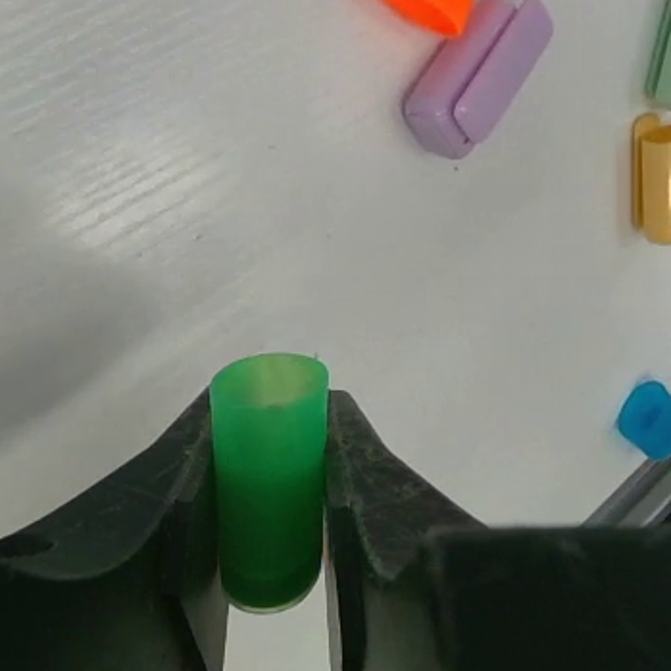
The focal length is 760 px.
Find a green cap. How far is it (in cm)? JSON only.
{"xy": [272, 397], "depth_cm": 10.7}
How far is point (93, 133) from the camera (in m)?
0.155
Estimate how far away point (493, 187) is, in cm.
22.8
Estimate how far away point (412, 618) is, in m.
0.032
